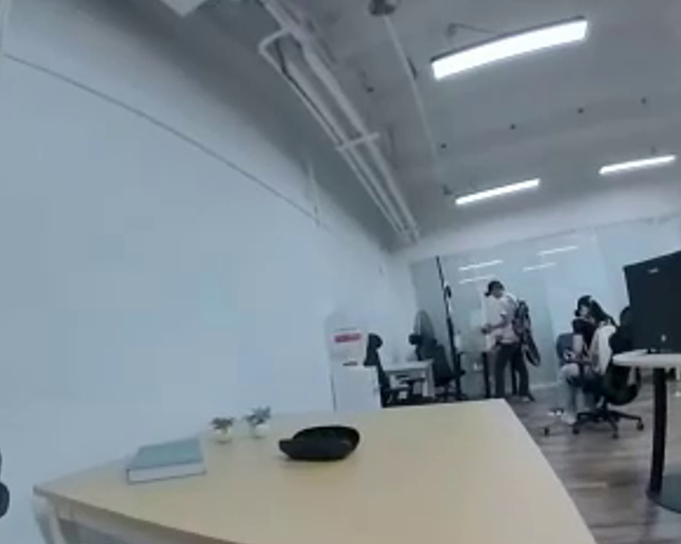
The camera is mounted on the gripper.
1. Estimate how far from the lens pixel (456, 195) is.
5.71 m
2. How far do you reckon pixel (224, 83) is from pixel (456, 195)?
4.09 m
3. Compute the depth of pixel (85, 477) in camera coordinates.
0.59 m
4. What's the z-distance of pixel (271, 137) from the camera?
2.94 m
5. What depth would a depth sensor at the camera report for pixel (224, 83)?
2.45 m
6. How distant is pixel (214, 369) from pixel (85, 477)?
0.82 m
